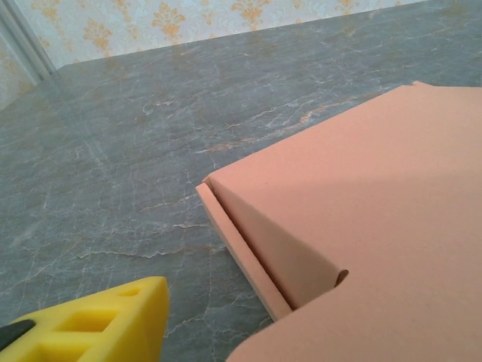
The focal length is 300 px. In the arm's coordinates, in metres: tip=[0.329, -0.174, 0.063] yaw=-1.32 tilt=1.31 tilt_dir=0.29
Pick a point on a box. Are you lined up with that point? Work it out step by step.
Box: at (361, 211)
Where the gripper would land if it went straight down: (262, 353)
Gap right in the picture ≈ 0.047 m
Gap up in the picture ≈ 0.032 m
Picture right, in the arm's axes = (cos(yaw), sin(yaw)) = (cos(-1.32), sin(-1.32)) = (0.248, -0.969)
Picture up, in the arm's axes = (-sin(yaw), cos(yaw)) = (0.969, 0.248)
Move = gap right × picture right + gap up × picture up = 0.047 × (0.248, -0.969) + 0.032 × (0.969, 0.248) = (0.043, -0.038) m
Target = tip + move = (0.329, -0.174) + (0.043, -0.038) = (0.372, -0.212) m
Length of the move = √(0.043² + (-0.038)²) = 0.057 m
Lined up (within 0.02 m)? 0.057 ≥ 0.02, so no
